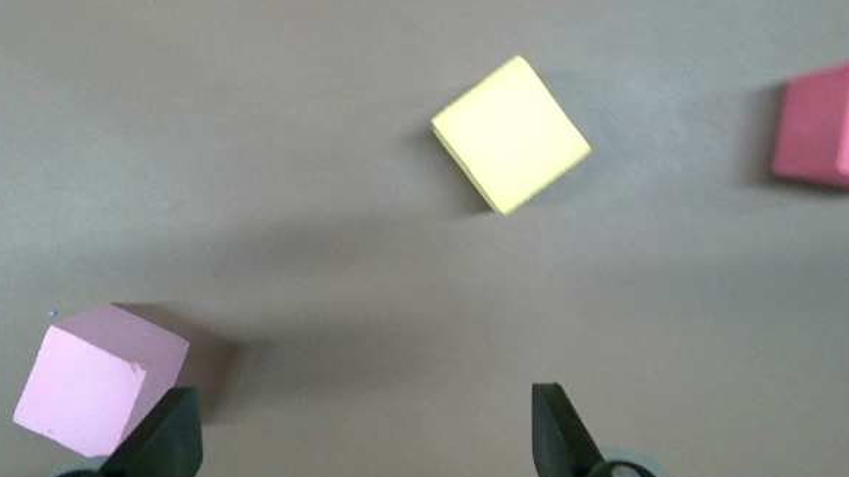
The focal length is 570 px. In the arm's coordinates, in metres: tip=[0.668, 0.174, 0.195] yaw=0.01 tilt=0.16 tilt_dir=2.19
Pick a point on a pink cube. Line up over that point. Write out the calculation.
Pink cube: at (824, 118)
Where the gripper would land: (414, 283)
Gap right in the picture: about 0.229 m
Gap up in the picture: about 0.095 m
Picture right, in the arm's axes = (cos(yaw), sin(yaw)) = (cos(0.01), sin(0.01)) = (1.000, 0.010)
Picture up, in the arm's axes = (-sin(yaw), cos(yaw)) = (-0.010, 1.000)
Move = gap right * picture right + gap up * picture up = 0.229 * (1.000, 0.010) + 0.095 * (-0.010, 1.000) = (0.228, 0.097) m
New position = tip + move = (0.668, 0.174) + (0.228, 0.097) = (0.896, 0.271) m
Distance to move = sqrt(0.228^2 + 0.097^2) = 0.248 m
Lined up to begin with (within 0.02 m)? 0.248 >= 0.02, so no
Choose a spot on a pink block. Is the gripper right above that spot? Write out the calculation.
Pink block: at (107, 365)
Where the gripper would land: (414, 283)
Gap right in the picture: about -0.171 m
Gap up in the picture: about -0.036 m
Picture right, in the arm's axes = (cos(yaw), sin(yaw)) = (cos(0.01), sin(0.01)) = (1.000, 0.010)
Picture up, in the arm's axes = (-sin(yaw), cos(yaw)) = (-0.010, 1.000)
Move = gap right * picture right + gap up * picture up = -0.171 * (1.000, 0.010) + (-0.036) * (-0.010, 1.000) = (-0.171, -0.038) m
New position = tip + move = (0.668, 0.174) + (-0.171, -0.038) = (0.497, 0.136) m
Distance to move = sqrt((-0.171)^2 + (-0.038)^2) = 0.175 m
Lined up (within 0.02 m)? 0.175 >= 0.02, so no
